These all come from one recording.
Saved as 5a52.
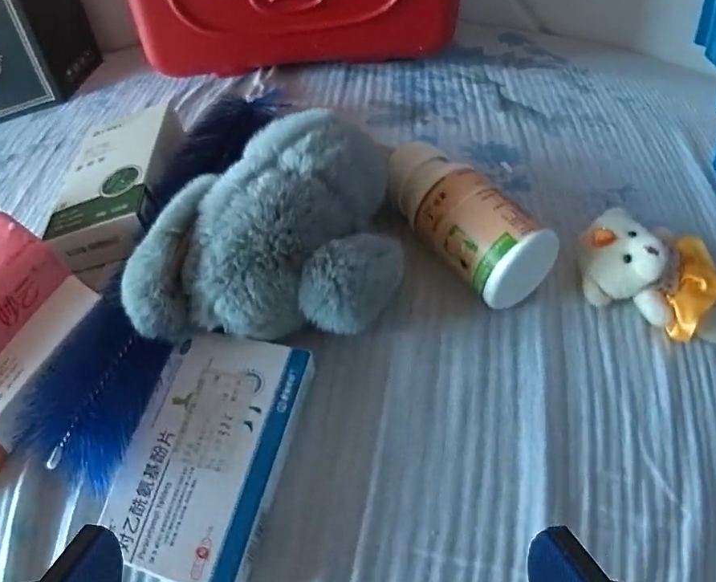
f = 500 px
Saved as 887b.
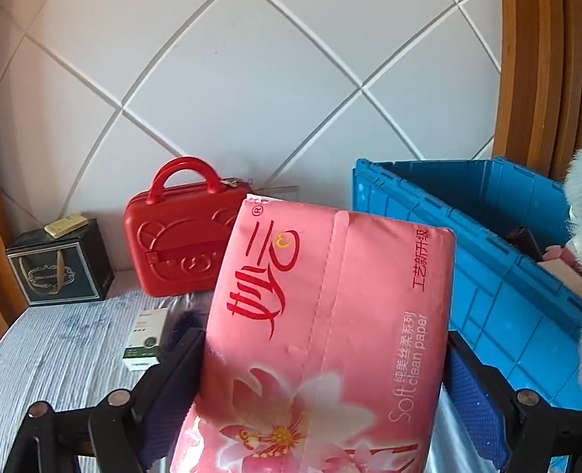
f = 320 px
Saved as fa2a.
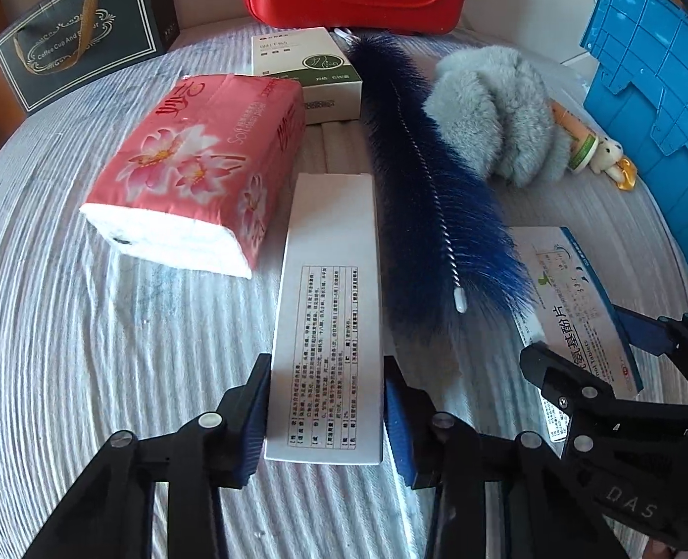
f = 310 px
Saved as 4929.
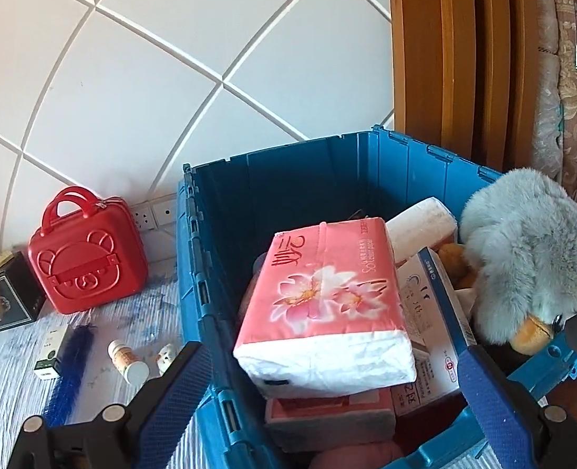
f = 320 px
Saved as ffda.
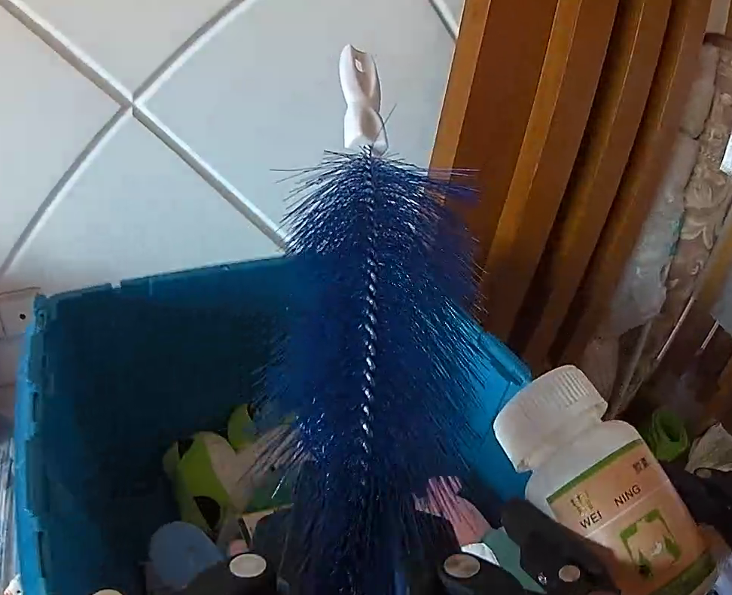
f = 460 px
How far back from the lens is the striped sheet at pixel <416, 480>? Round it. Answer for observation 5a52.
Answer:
20cm.
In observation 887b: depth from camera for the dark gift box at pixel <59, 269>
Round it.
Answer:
Somewhere near 61cm.
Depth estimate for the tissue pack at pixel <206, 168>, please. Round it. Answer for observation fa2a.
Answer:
Close to 11cm.
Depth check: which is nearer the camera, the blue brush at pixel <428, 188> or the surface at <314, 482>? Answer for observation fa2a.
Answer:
The surface at <314, 482> is nearer.
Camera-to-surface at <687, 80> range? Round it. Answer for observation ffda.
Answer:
It's about 65cm away.
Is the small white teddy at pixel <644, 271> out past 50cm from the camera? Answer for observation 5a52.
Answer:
No
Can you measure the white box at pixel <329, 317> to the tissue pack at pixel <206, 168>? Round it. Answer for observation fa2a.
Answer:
About 8cm, straight-line.
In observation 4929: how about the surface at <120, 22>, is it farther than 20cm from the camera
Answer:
Yes
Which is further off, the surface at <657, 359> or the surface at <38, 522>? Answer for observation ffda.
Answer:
That would be the surface at <657, 359>.
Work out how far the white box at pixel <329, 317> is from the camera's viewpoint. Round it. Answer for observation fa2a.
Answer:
I'd estimate 11cm.
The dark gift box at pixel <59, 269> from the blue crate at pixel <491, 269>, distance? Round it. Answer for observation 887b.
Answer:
approx 84cm
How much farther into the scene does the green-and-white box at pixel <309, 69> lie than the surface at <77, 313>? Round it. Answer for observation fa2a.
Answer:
Approximately 6cm.
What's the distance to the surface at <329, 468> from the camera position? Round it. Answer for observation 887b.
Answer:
The surface at <329, 468> sits about 8cm away.
